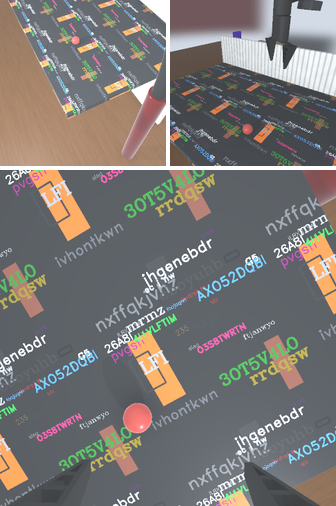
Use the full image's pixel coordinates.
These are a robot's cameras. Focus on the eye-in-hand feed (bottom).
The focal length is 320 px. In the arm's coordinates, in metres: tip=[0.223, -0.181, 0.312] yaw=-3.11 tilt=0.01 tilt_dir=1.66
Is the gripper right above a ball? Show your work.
Ball: at (137, 418)
Spot straight below the gripper: (167, 351)
Gap right in the picture ≈ -0.040 m
Gap up in the picture ≈ -0.082 m
Picture right, in the arm's axes = (cos(yaw), sin(yaw)) = (cos(-3.11), sin(-3.11)) = (-1.000, -0.032)
Picture up, in the arm's axes = (-sin(yaw), cos(yaw)) = (0.032, -1.000)
Move = gap right × picture right + gap up × picture up = -0.040 × (-1.000, -0.032) + (-0.082) × (0.032, -1.000) = (0.037, 0.083) m
New position = tip + move = (0.223, -0.181) + (0.037, 0.083) = (0.260, -0.098) m
Length of the move = √(0.037² + 0.083²) = 0.091 m
Lined up (within 0.02 m)? 0.091 ≥ 0.02, so no
